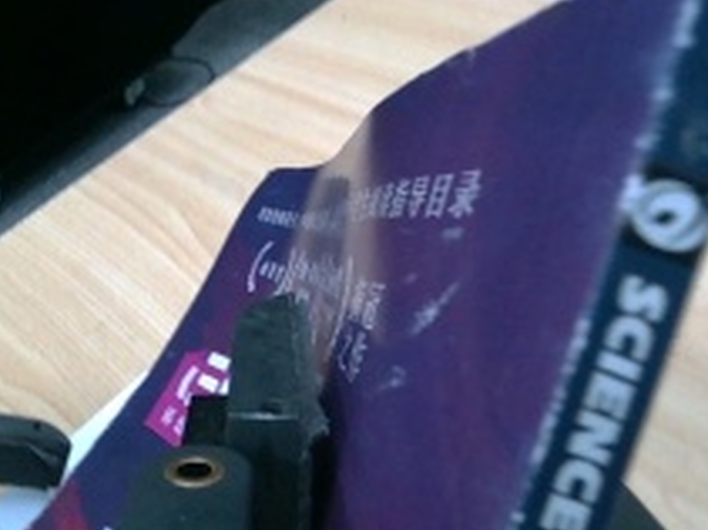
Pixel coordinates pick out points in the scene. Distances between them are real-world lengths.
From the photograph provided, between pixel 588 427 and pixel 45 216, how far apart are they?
36.7 centimetres

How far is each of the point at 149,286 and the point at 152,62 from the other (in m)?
1.33

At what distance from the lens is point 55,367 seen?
0.956 ft

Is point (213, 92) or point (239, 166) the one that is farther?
point (213, 92)

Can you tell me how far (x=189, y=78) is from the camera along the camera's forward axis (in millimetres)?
1685

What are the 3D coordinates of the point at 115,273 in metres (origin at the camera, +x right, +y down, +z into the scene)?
(-0.110, 0.004, 0.327)

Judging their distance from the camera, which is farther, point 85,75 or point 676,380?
point 85,75

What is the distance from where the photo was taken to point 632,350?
5.0 centimetres

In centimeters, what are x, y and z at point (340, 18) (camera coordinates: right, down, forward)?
(-1.0, -15.0, 45.7)

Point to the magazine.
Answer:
(501, 374)

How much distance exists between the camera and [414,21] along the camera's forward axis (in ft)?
1.42

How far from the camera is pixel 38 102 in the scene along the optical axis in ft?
4.39

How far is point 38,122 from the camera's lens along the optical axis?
4.442 feet

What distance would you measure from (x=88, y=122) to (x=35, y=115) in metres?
0.29

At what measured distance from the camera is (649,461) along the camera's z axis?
224 millimetres

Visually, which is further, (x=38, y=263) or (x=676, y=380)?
(x=38, y=263)

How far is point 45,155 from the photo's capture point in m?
1.55

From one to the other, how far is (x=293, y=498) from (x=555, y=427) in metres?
0.04
